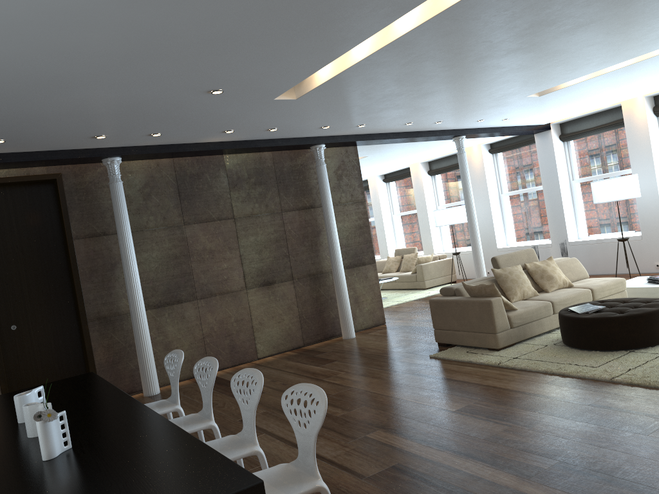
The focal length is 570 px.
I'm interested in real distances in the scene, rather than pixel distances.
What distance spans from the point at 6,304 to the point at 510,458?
19.0 feet

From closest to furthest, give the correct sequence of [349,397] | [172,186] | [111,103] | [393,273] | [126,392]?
[111,103] → [349,397] → [126,392] → [172,186] → [393,273]

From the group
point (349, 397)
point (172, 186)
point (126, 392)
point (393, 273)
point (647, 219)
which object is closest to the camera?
point (349, 397)

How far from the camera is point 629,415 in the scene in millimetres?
3911

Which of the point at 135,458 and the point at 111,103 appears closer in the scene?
the point at 135,458

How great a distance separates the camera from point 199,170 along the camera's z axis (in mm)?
7716

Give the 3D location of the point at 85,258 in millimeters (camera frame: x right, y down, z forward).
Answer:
(-2936, 136, 6878)

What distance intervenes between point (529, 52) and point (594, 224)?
647cm

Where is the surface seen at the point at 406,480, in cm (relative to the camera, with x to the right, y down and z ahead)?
(47, 143, 348)

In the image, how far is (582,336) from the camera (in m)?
5.63

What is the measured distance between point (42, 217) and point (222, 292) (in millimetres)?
2408

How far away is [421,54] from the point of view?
5023mm

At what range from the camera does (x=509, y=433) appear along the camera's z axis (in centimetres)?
394

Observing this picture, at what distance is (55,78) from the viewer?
13.6ft

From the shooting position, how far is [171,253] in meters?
7.43

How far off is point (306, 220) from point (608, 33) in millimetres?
4650

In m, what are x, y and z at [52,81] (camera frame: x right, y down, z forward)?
(-2.03, -1.21, 4.18)

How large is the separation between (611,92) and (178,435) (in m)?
8.34

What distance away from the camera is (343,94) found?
237 inches

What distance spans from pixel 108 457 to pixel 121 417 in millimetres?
691

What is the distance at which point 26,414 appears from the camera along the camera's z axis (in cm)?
310

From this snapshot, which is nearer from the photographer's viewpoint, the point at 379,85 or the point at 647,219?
the point at 379,85

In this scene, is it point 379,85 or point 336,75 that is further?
point 379,85
